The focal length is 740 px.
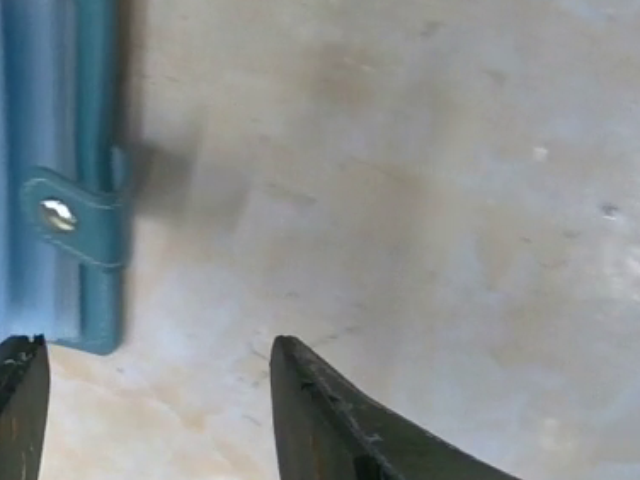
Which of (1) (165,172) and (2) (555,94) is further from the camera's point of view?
(1) (165,172)

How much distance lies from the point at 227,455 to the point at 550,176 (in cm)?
11.3

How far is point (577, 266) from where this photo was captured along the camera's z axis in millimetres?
179

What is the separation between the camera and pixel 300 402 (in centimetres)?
11.3

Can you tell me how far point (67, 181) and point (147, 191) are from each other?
0.022m

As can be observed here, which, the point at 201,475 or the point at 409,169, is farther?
the point at 201,475

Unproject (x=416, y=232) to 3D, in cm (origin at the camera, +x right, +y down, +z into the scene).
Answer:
(2.2, -0.2, 18.3)

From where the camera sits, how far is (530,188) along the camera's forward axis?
17.6 centimetres

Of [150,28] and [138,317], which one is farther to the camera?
[138,317]

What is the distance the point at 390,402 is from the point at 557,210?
0.062 metres

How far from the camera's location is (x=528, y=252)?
180mm

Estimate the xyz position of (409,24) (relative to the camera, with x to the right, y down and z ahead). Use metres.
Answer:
(0.019, -0.048, 0.171)

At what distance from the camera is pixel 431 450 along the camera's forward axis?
9.3 centimetres

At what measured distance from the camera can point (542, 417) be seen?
19.0 cm

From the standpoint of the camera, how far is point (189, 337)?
202 mm

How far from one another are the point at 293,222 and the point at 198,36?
5.2 cm

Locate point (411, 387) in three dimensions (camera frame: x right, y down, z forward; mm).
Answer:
(22, 37, 194)

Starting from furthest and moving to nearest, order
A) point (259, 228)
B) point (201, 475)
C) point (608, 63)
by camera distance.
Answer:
point (201, 475), point (259, 228), point (608, 63)

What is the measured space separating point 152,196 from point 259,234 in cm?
3.1

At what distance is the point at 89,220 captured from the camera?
18.1 centimetres

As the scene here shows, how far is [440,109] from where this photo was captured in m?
0.175

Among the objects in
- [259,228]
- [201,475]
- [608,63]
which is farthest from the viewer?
[201,475]

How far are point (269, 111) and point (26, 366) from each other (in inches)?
3.62
